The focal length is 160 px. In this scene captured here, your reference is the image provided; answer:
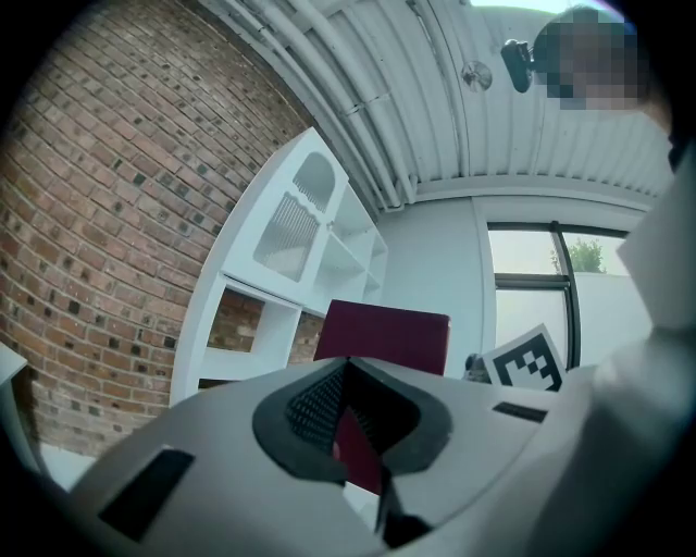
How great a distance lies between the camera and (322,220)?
0.601 metres

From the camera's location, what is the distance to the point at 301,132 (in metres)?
0.853

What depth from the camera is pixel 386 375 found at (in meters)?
0.077

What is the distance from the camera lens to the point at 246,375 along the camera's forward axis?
394mm

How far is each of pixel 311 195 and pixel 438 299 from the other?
46.00 inches

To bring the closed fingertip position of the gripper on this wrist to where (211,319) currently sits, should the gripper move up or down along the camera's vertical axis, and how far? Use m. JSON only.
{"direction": "down", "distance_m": 0.046}

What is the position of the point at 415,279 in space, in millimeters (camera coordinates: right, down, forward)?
(583, 20, 1353)

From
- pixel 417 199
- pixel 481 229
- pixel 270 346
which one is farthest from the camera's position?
pixel 417 199

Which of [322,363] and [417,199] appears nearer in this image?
[322,363]

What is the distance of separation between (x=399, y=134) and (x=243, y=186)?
144.4 cm

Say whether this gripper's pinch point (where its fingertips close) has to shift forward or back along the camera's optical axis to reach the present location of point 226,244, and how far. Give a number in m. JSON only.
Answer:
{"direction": "forward", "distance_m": 0.265}

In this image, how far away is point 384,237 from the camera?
167.6cm

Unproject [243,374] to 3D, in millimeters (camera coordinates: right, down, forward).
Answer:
(-309, 289, 393)

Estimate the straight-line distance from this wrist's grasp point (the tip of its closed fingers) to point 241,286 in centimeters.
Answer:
38.7

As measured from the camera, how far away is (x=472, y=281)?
1.130 metres

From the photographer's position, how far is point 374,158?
112.9 centimetres

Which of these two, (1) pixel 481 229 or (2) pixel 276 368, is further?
(1) pixel 481 229

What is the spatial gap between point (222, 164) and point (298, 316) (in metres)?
0.712

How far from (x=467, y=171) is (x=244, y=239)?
2033mm

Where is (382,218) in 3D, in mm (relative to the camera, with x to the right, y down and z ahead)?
(391, -675, 1805)

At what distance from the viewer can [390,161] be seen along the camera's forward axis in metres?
1.413

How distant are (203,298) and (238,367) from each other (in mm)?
255

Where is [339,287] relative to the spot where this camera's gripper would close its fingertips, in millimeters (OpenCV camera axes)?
(-59, 14, 884)

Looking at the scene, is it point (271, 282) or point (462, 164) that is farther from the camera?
point (462, 164)

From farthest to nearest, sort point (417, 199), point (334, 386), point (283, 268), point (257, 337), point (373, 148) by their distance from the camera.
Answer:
point (417, 199) > point (373, 148) > point (257, 337) > point (283, 268) > point (334, 386)

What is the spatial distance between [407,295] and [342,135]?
1.383 m

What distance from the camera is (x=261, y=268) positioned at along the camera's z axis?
0.409 meters
